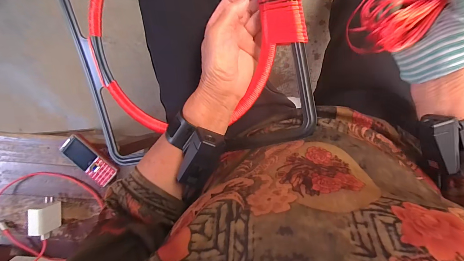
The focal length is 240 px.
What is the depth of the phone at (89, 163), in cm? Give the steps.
Opposite edges: (66, 139), (113, 179)
Physical size across the line of sight: about 14.4 cm
Apparent size = sqrt((113 - 66)^2 + (179 - 139)^2) = 62 px
Depth = focal length * physical size / apparent size = 240 * 14.4 / 62 = 55.7 cm
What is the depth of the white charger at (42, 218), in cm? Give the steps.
Opposite edges: (44, 204), (44, 238)
Physical size across the line of sight: about 8.4 cm
Apparent size = 238 - 204 = 34 px
Depth = focal length * physical size / apparent size = 240 * 8.4 / 34 = 59.3 cm
